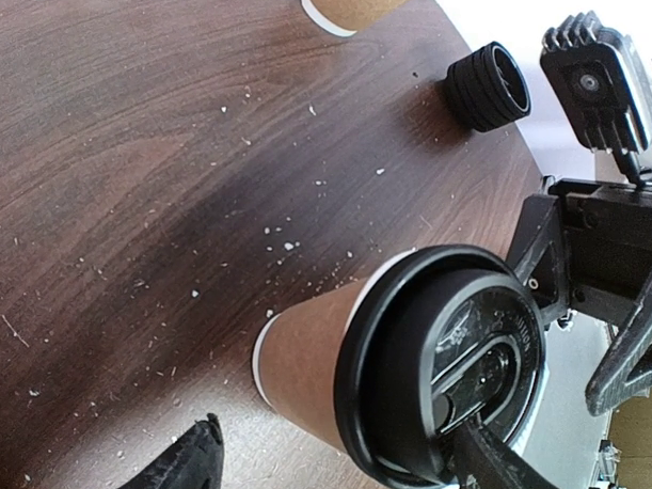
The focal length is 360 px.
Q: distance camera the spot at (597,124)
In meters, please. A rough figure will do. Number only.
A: 0.11
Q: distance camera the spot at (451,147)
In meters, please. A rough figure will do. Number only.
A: 0.34
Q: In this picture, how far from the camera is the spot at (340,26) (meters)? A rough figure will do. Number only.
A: 0.27
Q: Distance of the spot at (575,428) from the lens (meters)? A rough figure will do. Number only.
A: 0.42
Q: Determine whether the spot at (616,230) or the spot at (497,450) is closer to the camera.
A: spot at (497,450)
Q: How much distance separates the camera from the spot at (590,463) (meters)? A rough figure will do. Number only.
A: 0.46
